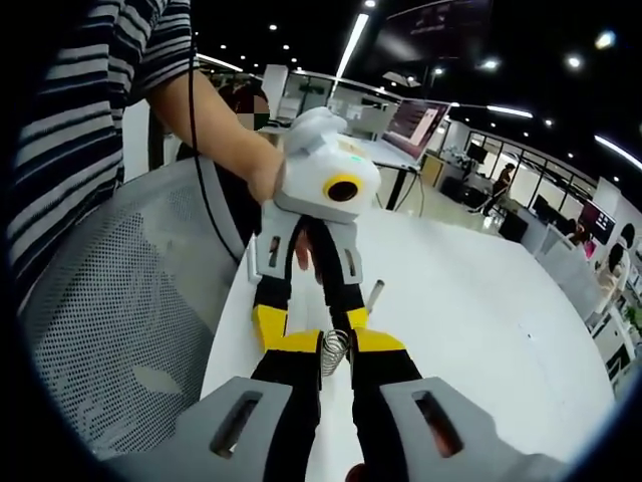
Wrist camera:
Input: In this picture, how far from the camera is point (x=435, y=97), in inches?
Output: The depth is 162.7 inches.
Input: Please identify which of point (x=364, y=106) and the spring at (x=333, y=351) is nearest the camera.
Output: the spring at (x=333, y=351)
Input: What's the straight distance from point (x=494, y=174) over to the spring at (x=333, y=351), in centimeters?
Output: Roughly 603.3 centimeters in a straight line.
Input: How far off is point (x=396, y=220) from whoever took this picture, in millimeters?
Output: I'd estimate 604 millimeters.
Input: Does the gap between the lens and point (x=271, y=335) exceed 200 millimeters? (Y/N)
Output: N.
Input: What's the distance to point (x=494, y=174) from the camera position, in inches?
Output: Close to 159.8 inches.
